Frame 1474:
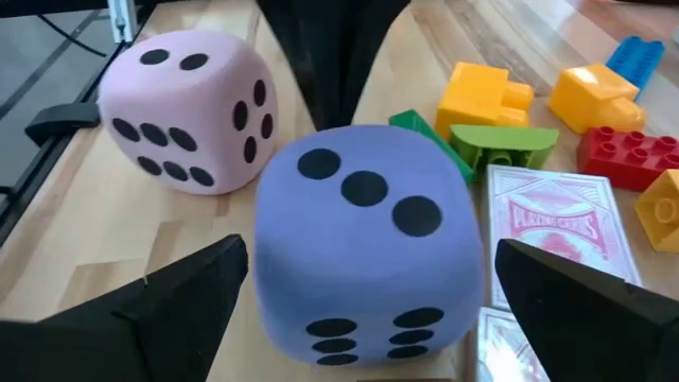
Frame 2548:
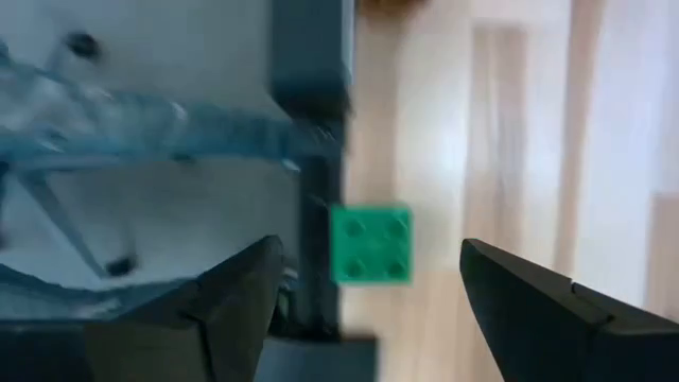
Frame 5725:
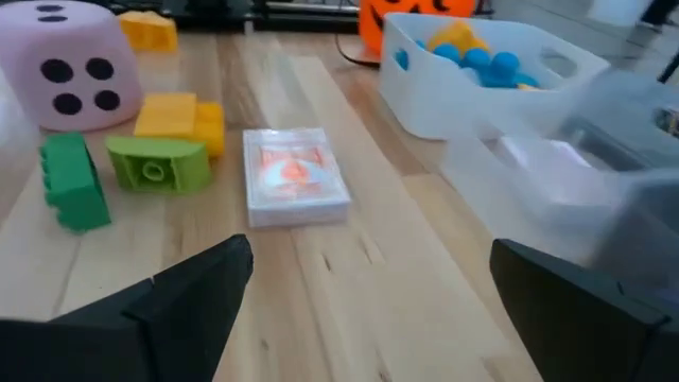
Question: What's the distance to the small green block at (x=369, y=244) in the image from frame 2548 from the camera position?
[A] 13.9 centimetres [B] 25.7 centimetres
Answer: A

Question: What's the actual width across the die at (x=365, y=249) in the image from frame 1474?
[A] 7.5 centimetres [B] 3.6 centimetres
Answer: A

